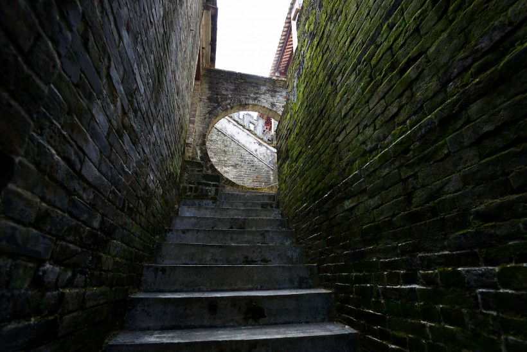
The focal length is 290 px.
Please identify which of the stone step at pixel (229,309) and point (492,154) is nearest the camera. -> Point (492,154).
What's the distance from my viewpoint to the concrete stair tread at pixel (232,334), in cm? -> 160.5 centimeters.
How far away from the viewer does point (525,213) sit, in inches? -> 42.5 inches.
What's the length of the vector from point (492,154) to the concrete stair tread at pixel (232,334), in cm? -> 151.7 centimeters.
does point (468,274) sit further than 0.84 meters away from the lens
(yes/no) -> Yes.
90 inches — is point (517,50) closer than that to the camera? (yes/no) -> Yes.
